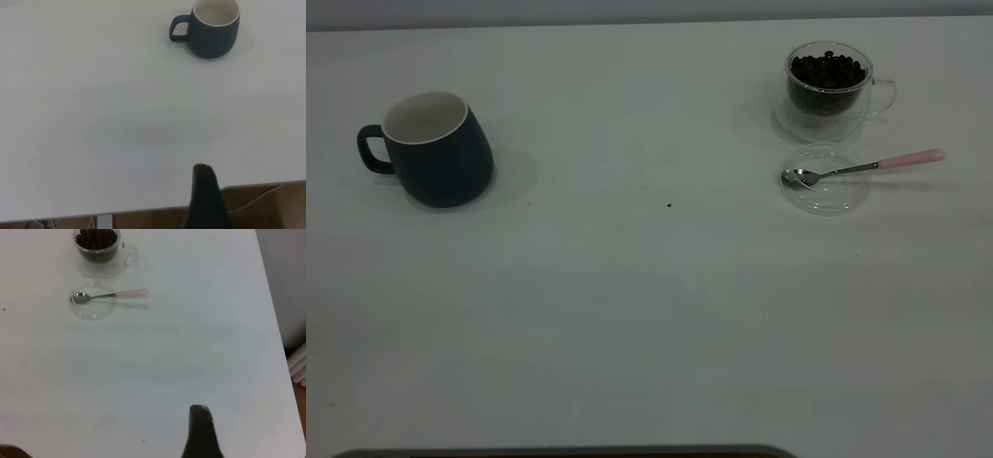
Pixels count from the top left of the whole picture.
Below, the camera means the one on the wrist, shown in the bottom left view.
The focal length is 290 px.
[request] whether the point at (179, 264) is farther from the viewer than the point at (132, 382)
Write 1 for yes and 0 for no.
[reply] 1
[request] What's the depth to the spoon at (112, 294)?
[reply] It's 55.2 cm away.
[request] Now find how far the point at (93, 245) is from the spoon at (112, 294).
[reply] 9.6 cm or so.
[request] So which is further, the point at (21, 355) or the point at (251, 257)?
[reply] Farther: the point at (251, 257)
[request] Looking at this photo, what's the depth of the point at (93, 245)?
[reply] Looks like 54.5 cm.
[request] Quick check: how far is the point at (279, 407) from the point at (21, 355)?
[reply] Close to 42.9 cm.
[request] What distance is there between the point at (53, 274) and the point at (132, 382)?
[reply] Roughly 27.1 cm in a straight line.
